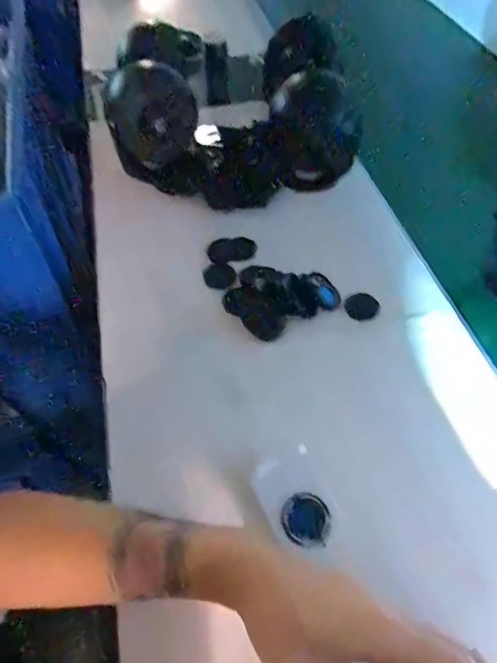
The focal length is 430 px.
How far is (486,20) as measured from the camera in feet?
3.01

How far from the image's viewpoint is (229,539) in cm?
28.0

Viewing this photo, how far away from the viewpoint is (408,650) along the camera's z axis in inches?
8.55

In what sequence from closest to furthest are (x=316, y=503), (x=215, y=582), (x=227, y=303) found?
(x=215, y=582) < (x=316, y=503) < (x=227, y=303)

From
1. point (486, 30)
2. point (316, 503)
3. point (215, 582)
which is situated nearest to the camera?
point (215, 582)

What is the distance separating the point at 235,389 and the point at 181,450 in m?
0.09

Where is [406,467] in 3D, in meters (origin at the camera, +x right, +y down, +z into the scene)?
(0.178, 0.153, 0.482)

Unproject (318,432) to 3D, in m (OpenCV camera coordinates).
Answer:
(0.080, 0.115, 0.485)

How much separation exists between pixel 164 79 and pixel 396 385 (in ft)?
1.59

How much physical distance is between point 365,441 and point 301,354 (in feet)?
0.42

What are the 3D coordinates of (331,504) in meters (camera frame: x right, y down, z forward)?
(0.093, 0.195, 0.483)

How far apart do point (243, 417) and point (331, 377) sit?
10.6cm

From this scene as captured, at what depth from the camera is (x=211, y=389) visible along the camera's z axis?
1.470 ft

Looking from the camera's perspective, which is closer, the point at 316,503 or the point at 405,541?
the point at 316,503

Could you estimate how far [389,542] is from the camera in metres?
0.47

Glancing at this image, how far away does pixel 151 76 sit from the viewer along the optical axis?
533 mm

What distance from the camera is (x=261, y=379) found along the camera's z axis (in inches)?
18.13

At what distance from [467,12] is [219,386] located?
0.99 m

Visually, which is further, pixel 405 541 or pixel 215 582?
pixel 405 541

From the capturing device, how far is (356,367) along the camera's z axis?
475 millimetres

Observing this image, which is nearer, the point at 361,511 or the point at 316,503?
the point at 316,503

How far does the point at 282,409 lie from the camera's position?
47.4 centimetres

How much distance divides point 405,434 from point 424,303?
0.488ft
